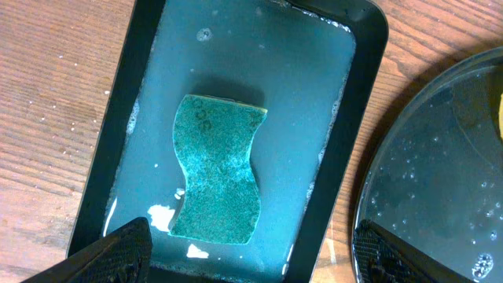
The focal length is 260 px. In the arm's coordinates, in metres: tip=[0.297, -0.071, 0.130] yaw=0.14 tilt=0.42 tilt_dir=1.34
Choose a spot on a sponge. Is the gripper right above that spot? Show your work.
Sponge: pixel (218, 177)
Spot straight below the gripper: (230, 175)
Gap right in the picture ≈ -0.008 m
Gap up in the picture ≈ -0.002 m
Picture right, in the arm's axes = (cos(yaw), sin(yaw)) = (cos(0.14), sin(0.14)) = (0.990, 0.140)
Picture up, in the arm's axes = (-sin(yaw), cos(yaw)) = (-0.140, 0.990)
Move = gap right * picture right + gap up * picture up = -0.008 * (0.990, 0.140) + (-0.002) * (-0.140, 0.990) = (-0.008, -0.003) m
New position = tip + move = (0.297, -0.071) + (-0.008, -0.003) = (0.289, -0.074) m
Length of the move = sqrt((-0.008)^2 + (-0.003)^2) = 0.009 m
Lined up (within 0.02 m)? 0.009 < 0.02, so yes
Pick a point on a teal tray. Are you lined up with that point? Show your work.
Teal tray: pixel (315, 93)
Spot straight below the gripper: (230, 175)
Gap right in the picture ≈ 0.079 m
Gap up in the picture ≈ 0.069 m
Picture right, in the arm's axes = (cos(yaw), sin(yaw)) = (cos(0.14), sin(0.14)) = (0.990, 0.140)
Picture up, in the arm's axes = (-sin(yaw), cos(yaw)) = (-0.140, 0.990)
Move = gap right * picture right + gap up * picture up = 0.079 * (0.990, 0.140) + 0.069 * (-0.140, 0.990) = (0.069, 0.079) m
New position = tip + move = (0.297, -0.071) + (0.069, 0.079) = (0.366, 0.008) m
Length of the move = sqrt(0.069^2 + 0.079^2) = 0.105 m
Lined up (within 0.02 m)? 0.105 >= 0.02, so no
